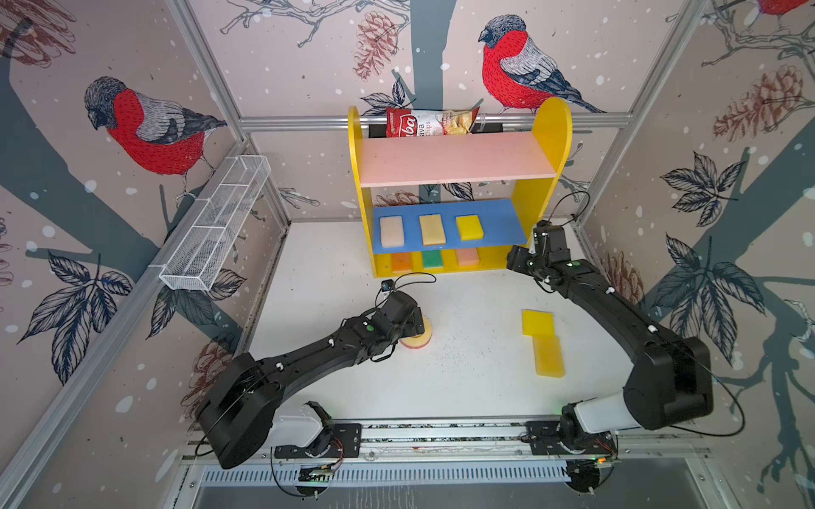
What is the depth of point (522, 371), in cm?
85.6
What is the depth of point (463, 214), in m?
1.012
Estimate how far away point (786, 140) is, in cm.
54.7
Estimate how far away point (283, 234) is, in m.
1.234
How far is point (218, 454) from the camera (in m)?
0.412
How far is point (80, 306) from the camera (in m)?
0.524
